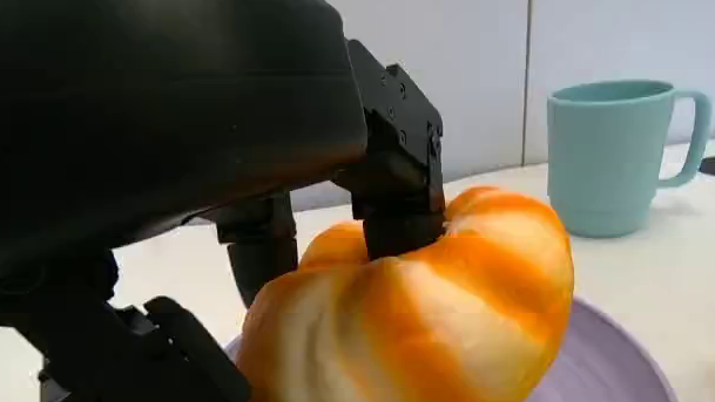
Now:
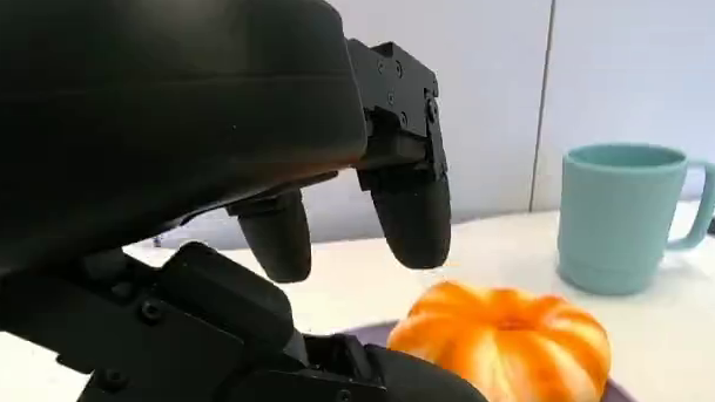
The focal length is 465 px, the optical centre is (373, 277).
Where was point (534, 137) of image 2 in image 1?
[521, 86]
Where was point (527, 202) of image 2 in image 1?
[519, 156]
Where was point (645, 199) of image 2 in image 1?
[631, 133]
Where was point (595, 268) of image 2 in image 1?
[586, 210]
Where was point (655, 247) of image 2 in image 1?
[645, 183]
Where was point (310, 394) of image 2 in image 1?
moved
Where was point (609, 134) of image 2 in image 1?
[598, 78]
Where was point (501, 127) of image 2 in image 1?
[487, 77]
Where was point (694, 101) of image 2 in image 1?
[685, 36]
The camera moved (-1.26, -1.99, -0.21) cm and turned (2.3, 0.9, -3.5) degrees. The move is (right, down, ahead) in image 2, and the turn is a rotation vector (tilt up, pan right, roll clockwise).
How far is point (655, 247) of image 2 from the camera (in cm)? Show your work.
In image 1: (645, 183)
Lens distortion: small
With the camera's turn undone = (645, 183) rotated by (-2.3, -0.9, 3.5) degrees = (638, 219)
Parallax in y = 219 - 247 = -28 px
Pixels from centre = 219 - 277 = -58 px
Depth = (focal length * move down - pixels from centre * move ahead) / parallax = (465 * (-1.99) - (-58) * (-0.21)) / (-28) = (-925.35 - 12.18) / (-28) = -937.53 / (-28) = 33.5 cm
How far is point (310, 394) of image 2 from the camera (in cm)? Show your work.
In image 1: it moved, so can't triangulate
Depth by eye ~ 9.7 cm
